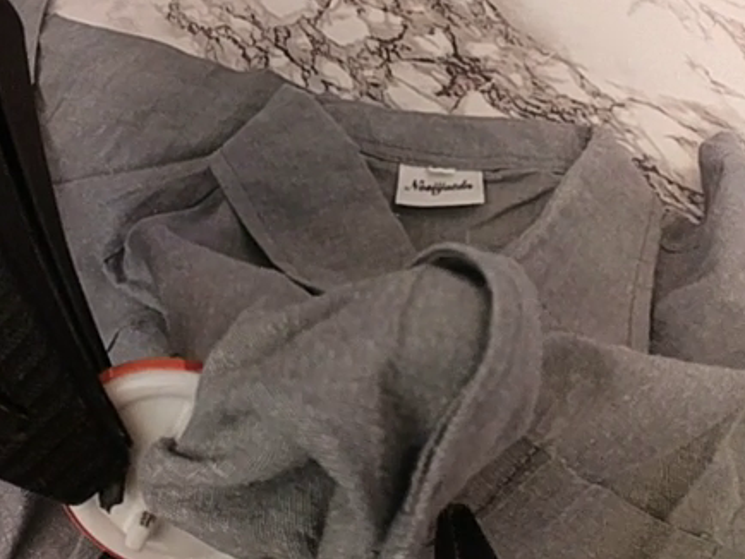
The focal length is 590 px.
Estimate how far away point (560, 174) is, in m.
0.224
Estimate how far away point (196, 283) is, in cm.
16.4
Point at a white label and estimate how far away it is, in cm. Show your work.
Location: (424, 184)
Endpoints: (396, 185), (483, 191)
Span in pixels = sqrt((483 - 396)**2 + (191 - 185)**2) = 87 px
Real span ~ 3.3 cm
Depth = focal length * real span / span in pixels = 590 * 3.3 / 87 = 22.4 cm
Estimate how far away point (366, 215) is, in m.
0.213
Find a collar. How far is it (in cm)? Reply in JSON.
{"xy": [294, 175], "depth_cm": 22.3}
